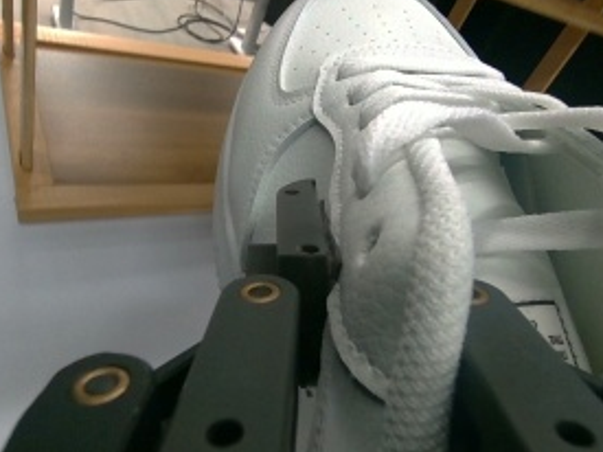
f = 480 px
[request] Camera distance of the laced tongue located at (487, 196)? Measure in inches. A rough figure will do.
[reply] It's 5 in away.
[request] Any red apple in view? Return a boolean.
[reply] false
